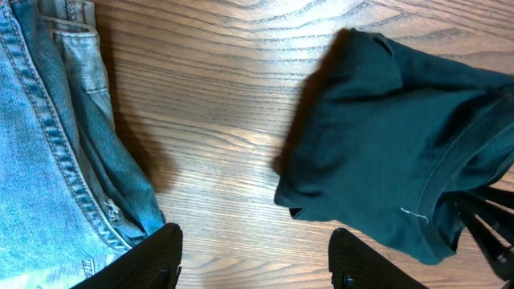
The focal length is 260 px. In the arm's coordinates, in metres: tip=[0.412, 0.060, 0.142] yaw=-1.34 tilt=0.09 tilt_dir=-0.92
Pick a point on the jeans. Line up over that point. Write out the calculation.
Jeans: at (79, 209)
Spot straight below the gripper: (242, 115)
Error right in the picture ≈ -0.115 m
Error up in the picture ≈ -0.044 m
Picture right, in the arm's axes = (cos(yaw), sin(yaw)) = (cos(-1.34), sin(-1.34)) = (0.229, -0.973)
Picture up, in the arm's axes = (-sin(yaw), cos(yaw)) = (0.973, 0.229)
Move = error right · picture right + error up · picture up = -0.115 · (0.229, -0.973) + (-0.044) · (0.973, 0.229) = (-0.069, 0.102) m
New position = tip + move = (0.412, 0.060) + (-0.069, 0.102) = (0.343, 0.162) m
Distance to move = √((-0.069)² + 0.102²) = 0.123 m
Lined up to begin with (within 0.02 m)? 0.123 ≥ 0.02, so no
